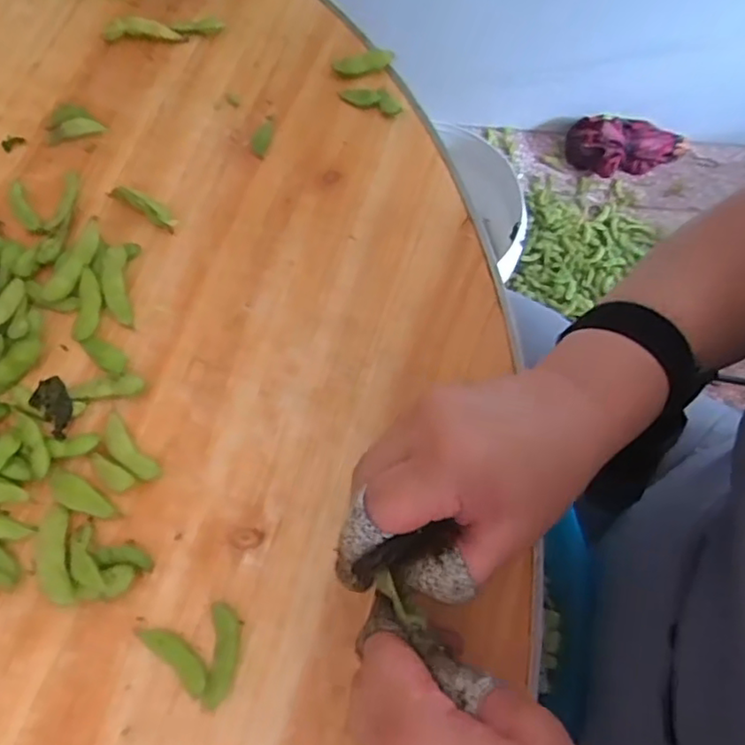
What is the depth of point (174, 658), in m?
0.31
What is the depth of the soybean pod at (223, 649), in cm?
31.0
